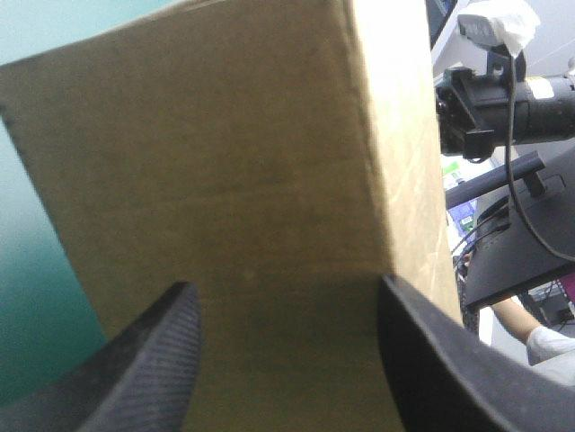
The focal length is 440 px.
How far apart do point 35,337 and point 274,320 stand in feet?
0.824

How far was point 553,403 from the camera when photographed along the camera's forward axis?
0.206 feet

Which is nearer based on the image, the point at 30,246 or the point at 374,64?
the point at 374,64

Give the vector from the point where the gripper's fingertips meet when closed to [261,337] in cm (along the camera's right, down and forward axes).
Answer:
(-0.8, 1.1, 1.3)

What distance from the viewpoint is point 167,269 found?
13.1cm

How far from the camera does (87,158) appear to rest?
122 mm

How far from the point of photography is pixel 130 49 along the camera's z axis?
107mm

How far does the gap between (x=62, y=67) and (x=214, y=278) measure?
6.8 cm

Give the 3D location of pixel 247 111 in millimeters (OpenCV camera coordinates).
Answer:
(-9, -20, 106)

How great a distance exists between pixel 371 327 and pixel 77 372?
75mm

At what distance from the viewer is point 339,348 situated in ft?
0.418

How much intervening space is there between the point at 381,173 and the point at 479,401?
0.182ft

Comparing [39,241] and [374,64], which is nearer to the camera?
[374,64]

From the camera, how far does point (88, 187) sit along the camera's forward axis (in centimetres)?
12.6

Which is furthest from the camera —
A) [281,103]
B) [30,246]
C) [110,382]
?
[30,246]

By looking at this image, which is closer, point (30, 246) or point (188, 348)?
point (188, 348)

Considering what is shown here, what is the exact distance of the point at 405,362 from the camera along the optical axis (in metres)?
0.097

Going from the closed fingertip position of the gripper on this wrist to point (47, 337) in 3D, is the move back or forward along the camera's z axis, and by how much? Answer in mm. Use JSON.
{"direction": "forward", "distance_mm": 192}

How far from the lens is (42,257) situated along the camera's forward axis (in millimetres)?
330

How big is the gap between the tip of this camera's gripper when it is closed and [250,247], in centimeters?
2.0

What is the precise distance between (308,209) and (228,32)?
4.6 centimetres

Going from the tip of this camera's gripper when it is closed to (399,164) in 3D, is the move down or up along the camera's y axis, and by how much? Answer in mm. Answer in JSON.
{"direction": "up", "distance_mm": 40}

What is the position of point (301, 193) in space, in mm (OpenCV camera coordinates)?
(4, 0, 111)

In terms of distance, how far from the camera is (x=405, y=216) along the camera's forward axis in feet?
0.421

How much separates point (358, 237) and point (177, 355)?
0.168 feet

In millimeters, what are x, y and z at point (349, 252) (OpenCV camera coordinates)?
(17, 15, 115)

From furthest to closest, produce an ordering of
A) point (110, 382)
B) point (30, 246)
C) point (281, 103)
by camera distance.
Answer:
point (30, 246), point (281, 103), point (110, 382)
